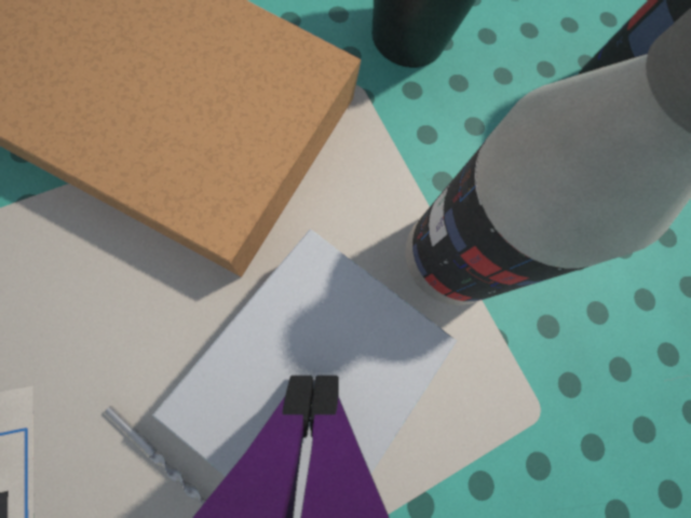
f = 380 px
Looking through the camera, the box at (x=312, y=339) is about 16.7cm away.
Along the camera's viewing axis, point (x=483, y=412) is 20.5cm out.
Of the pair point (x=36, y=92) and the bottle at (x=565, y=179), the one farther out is point (x=36, y=92).
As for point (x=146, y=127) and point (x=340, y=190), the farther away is point (x=340, y=190).
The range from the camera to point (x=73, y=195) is 21.1cm.
